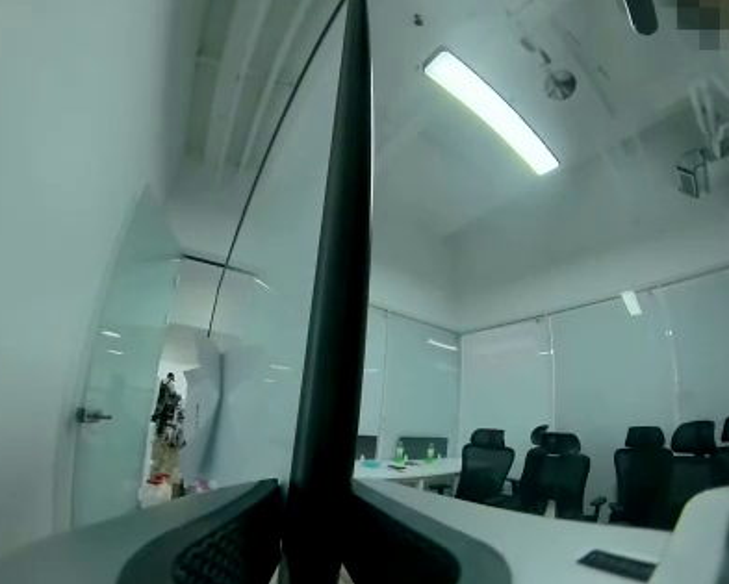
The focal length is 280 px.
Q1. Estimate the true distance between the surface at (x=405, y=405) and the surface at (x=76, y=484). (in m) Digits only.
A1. 2.65

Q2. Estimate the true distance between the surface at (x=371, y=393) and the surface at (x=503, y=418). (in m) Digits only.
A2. 1.38

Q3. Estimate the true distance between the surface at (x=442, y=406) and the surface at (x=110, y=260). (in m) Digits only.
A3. 3.11

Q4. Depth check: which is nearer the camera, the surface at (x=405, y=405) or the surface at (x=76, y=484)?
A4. surface at (x=76, y=484)

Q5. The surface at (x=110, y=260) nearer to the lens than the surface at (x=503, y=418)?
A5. Yes.

